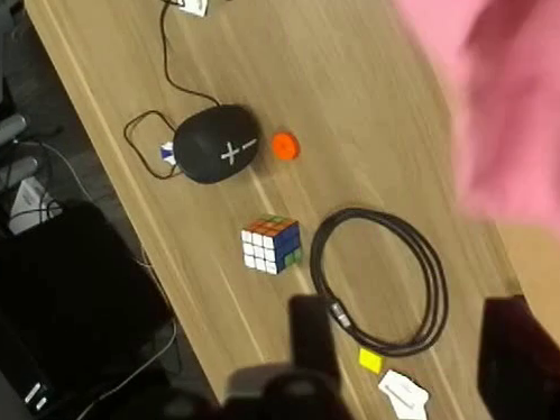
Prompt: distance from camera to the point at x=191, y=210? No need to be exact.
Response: 1.3 meters

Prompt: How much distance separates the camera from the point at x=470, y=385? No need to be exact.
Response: 1.1 meters

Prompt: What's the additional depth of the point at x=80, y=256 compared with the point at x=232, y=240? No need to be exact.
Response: 1.4 meters

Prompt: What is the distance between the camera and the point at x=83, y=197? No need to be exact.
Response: 2.9 meters

